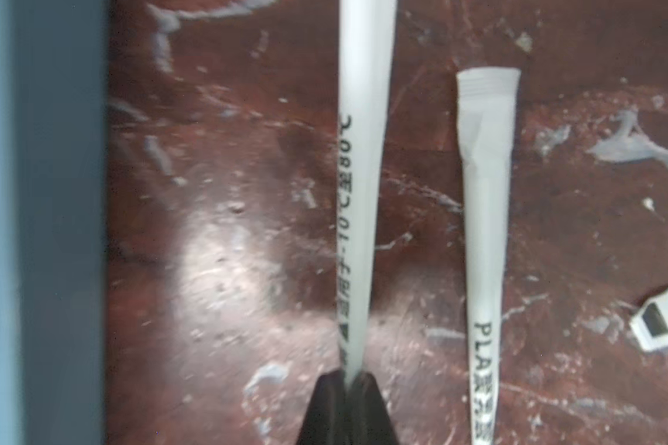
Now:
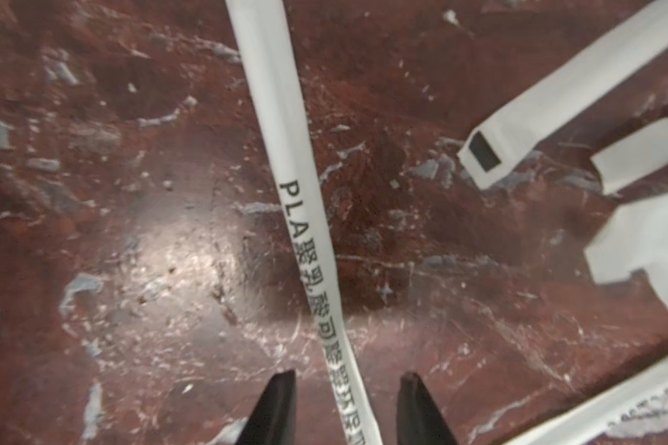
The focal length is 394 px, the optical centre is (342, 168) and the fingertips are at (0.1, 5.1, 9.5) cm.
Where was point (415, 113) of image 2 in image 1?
[598, 276]
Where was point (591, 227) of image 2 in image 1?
out of view
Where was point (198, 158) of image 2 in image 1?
[400, 284]
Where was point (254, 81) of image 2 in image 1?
[475, 236]
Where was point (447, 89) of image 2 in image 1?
[631, 261]
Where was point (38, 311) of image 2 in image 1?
[225, 388]
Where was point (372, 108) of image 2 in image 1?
[562, 267]
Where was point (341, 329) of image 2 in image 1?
out of view
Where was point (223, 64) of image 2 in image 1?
[443, 212]
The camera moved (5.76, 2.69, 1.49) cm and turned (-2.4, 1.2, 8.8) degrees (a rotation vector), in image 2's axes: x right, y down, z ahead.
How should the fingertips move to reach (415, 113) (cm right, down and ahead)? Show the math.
Same point in image 1: (598, 276)
Lens distortion: small
Without the rotation = (598, 276) rotated by (2.4, -1.2, -8.8) degrees = (596, 218)
Shift in x = 596 - 415 = 181 px
Pixels from centre = 596 - 342 = 254 px
Depth = (focal length · move right - pixels from centre · move ahead) / shift = (394 · 5.76 - 254 · 1.49) / 181 = (2269.44 - 378.46) / 181 = 1890.98 / 181 = 10.4 cm
Right of the camera = (x - centre x) · depth / focal length = (415 - 342) · 10.4 / 394 = 1.9 cm
Down from the camera = (y - centre y) · depth / focal length = (113 - 168) · 10.4 / 394 = -1.5 cm
Offset = (right, down, depth) - fingertips = (1.9, -1.5, 10.4) - (0.1, 5.1, 9.5) = (1.8, -6.6, 0.9) cm
Is that point where the fingertips would close? no
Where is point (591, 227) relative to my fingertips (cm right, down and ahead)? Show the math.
Same point in image 1: out of view, so can't triangulate
Depth by eye ≈ 11.4 cm
Right of the camera = (x - centre x) · depth / focal length = (591 - 342) · 11.4 / 394 = 7.2 cm
Down from the camera = (y - centre y) · depth / focal length = (227 - 168) · 11.4 / 394 = 1.7 cm
Offset = (right, down, depth) - fingertips = (7.2, 1.7, 11.4) - (0.1, 5.1, 9.5) = (7.1, -3.4, 1.9) cm
Is that point where the fingertips would close? no
